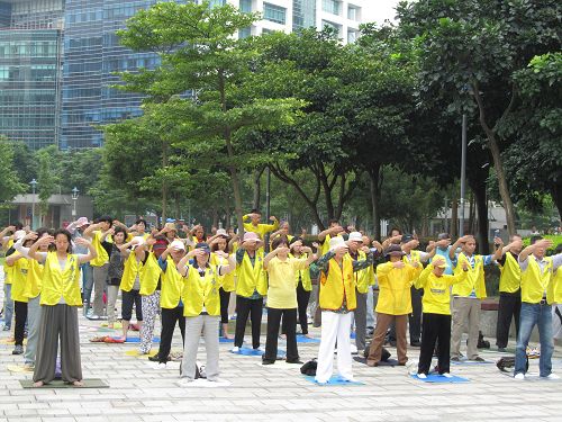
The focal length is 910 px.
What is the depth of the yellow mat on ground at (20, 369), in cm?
1188.3
